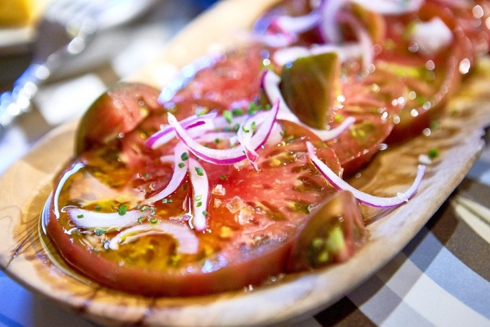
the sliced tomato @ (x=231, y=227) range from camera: 7.8 inches.
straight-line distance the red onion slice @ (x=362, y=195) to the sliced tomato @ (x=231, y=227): 1.8 inches.
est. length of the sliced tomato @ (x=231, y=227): 3.4 inches.
